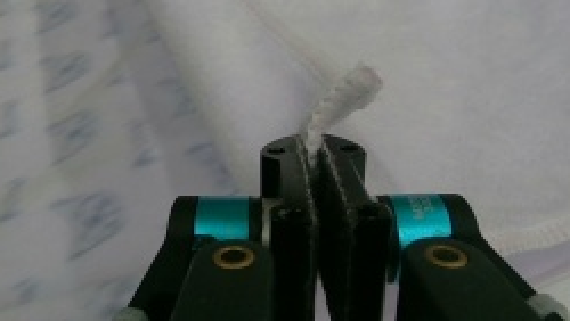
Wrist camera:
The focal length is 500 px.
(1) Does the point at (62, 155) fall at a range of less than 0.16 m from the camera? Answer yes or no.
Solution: No.
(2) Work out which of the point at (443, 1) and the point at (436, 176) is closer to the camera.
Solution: Of the point at (443, 1) and the point at (436, 176), the shallower in depth is the point at (436, 176).
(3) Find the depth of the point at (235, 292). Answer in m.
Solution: Seen from the camera, the point at (235, 292) lies at a depth of 0.063 m.
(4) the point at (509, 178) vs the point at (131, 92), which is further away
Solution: In this photo, of the point at (509, 178) and the point at (131, 92), the more distant one is the point at (131, 92).
